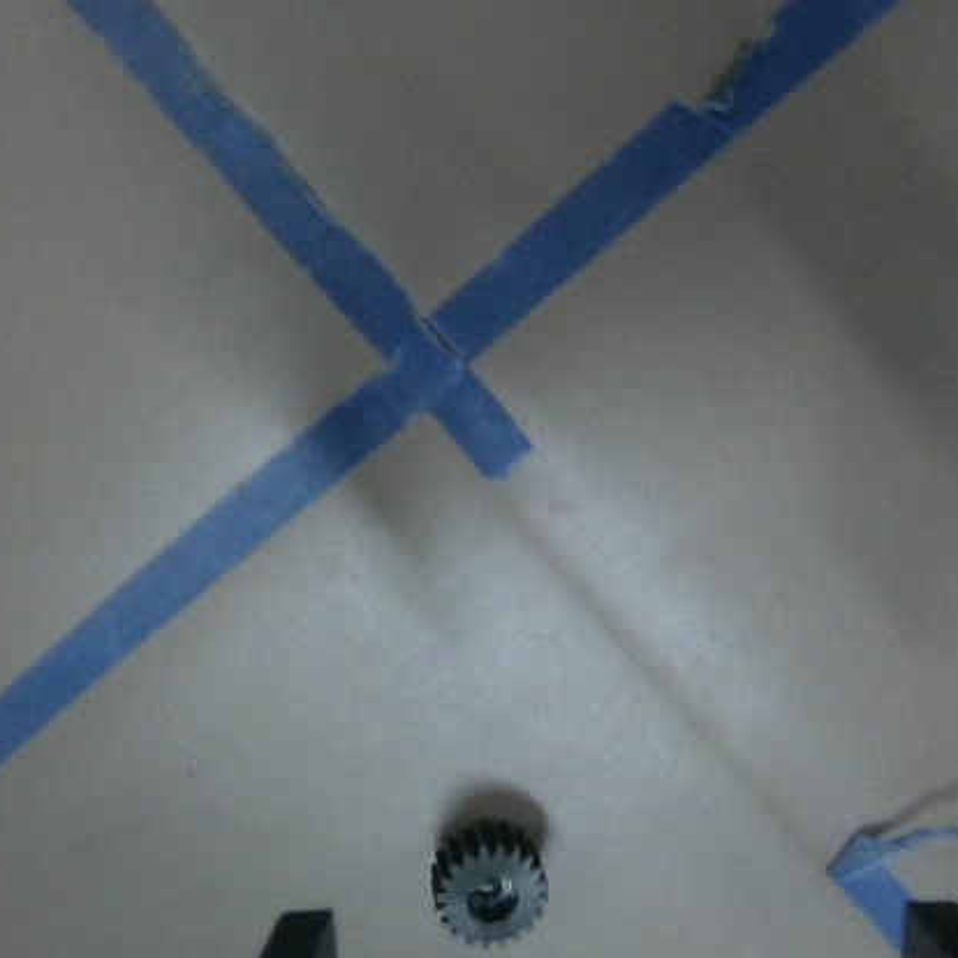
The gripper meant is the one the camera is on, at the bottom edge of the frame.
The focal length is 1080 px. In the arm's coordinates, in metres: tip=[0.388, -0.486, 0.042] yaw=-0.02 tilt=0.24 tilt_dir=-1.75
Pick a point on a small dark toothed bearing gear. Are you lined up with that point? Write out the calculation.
Small dark toothed bearing gear: at (491, 889)
Spot straight below the gripper: (605, 767)
Offset right in the picture ~ -0.022 m
Offset up in the picture ~ -0.025 m
Picture right, in the arm's axes = (cos(yaw), sin(yaw)) = (cos(-0.02), sin(-0.02)) = (1.000, -0.020)
Picture up, in the arm's axes = (-sin(yaw), cos(yaw)) = (0.020, 1.000)
Move = offset right * picture right + offset up * picture up = -0.022 * (1.000, -0.020) + (-0.025) * (0.020, 1.000) = (-0.022, -0.025) m
New position = tip + move = (0.388, -0.486) + (-0.022, -0.025) = (0.366, -0.511) m
Distance to move = sqrt((-0.022)**2 + (-0.025)**2) = 0.033 m
Lined up (within 0.02 m)? 0.033 >= 0.02, so no
